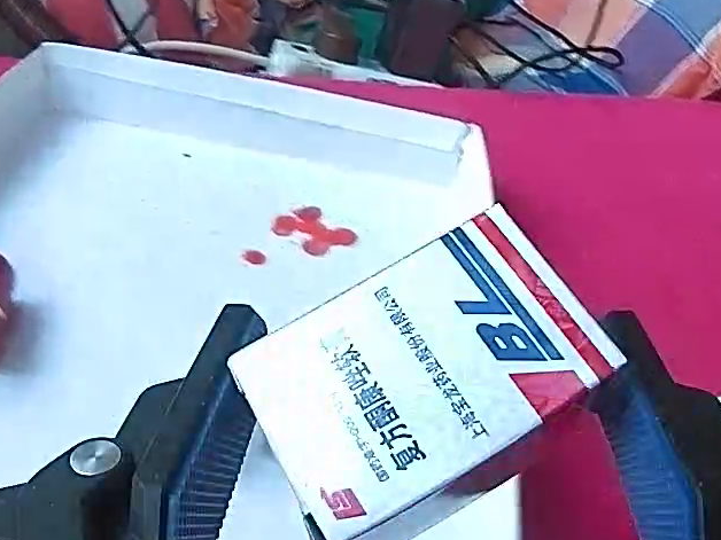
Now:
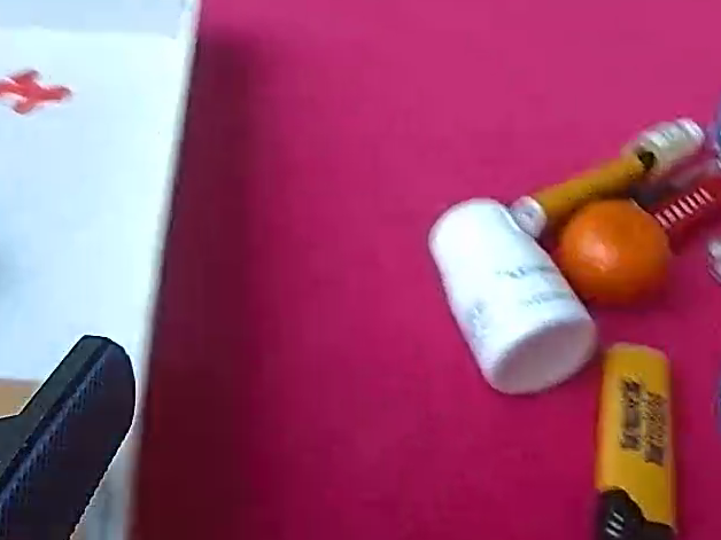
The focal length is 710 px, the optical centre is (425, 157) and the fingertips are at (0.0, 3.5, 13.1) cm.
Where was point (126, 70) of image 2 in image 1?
[407, 218]
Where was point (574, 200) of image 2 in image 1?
out of view
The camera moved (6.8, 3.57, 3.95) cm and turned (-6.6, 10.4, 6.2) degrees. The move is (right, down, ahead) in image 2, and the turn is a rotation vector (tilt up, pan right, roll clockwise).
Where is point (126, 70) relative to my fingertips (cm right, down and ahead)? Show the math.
Match in image 1: (407, 218)
Lens distortion: too large to triangulate
Depth: about 31.2 cm
Right of the camera: about -14.1 cm
Down from the camera: about -4.1 cm
Offset = (right, down, depth) - fingertips = (-14.1, -4.1, 31.2) - (0.0, 3.5, 13.1) = (-14.1, -7.6, 18.1) cm
Between the fingers? no
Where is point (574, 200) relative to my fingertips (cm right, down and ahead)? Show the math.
Match in image 1: out of view, so can't triangulate
Depth: about 26.9 cm
Right of the camera = (x - centre x) * depth / focal length = (574 - 425) * 26.9 / 710 = 5.6 cm
Down from the camera = (y - centre y) * depth / focal length = (200 - 157) * 26.9 / 710 = 1.6 cm
Offset = (right, down, depth) - fingertips = (5.6, 1.6, 26.9) - (0.0, 3.5, 13.1) = (5.6, -1.9, 13.8) cm
Between the fingers? no
